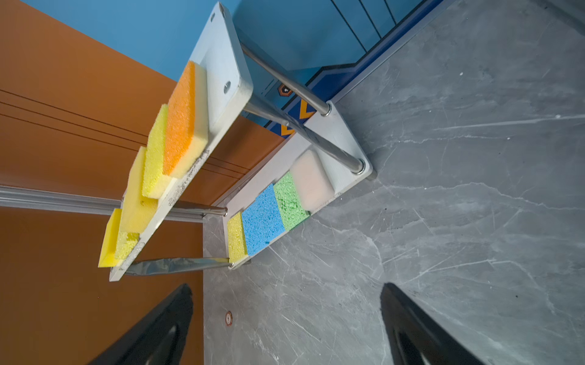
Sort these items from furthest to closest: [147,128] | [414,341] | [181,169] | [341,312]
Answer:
[147,128] → [341,312] → [181,169] → [414,341]

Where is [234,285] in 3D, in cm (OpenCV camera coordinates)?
(-17.3, 34.4, 69.3)

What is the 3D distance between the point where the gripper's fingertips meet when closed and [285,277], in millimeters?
491

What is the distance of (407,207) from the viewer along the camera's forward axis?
1.236 feet

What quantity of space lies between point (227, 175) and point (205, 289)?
0.44m

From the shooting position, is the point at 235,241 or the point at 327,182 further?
the point at 235,241

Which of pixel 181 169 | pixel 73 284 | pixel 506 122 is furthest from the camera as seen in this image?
pixel 73 284

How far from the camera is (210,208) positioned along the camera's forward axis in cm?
66.2

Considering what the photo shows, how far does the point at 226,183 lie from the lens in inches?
33.83

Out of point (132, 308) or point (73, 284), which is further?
point (132, 308)

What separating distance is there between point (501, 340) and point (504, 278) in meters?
0.07

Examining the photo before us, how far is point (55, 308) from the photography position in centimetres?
59.8

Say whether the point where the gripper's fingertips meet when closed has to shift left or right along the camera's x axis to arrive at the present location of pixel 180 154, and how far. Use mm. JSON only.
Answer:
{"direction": "left", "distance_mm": 106}

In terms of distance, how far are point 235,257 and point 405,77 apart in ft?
1.93

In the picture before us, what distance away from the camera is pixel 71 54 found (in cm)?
38.2

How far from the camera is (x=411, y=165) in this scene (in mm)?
387

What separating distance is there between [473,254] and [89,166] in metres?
0.94

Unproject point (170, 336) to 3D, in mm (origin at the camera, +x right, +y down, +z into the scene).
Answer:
(-45, 58, 80)

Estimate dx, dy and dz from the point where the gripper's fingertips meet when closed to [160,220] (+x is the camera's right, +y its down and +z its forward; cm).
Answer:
(-18.5, 1.0, 21.1)

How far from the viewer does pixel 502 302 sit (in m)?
0.27

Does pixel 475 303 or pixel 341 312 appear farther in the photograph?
pixel 341 312

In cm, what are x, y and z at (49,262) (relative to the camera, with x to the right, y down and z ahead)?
(-72.4, 24.7, 62.7)

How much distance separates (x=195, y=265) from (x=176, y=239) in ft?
1.45

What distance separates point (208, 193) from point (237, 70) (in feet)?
2.54

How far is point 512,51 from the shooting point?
0.32 meters

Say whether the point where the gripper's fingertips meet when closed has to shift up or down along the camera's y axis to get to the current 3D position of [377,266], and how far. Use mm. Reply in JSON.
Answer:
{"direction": "down", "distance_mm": 111}

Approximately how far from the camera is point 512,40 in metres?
0.32
